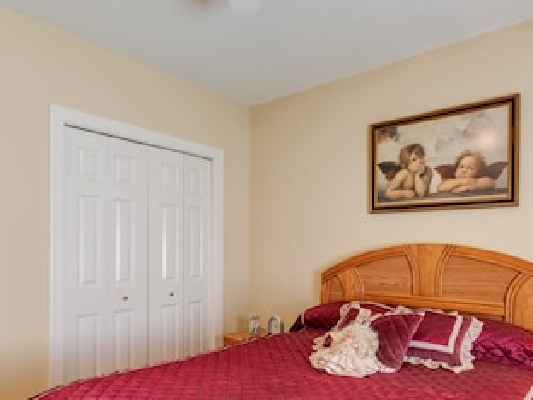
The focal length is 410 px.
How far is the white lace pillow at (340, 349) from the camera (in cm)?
192.7
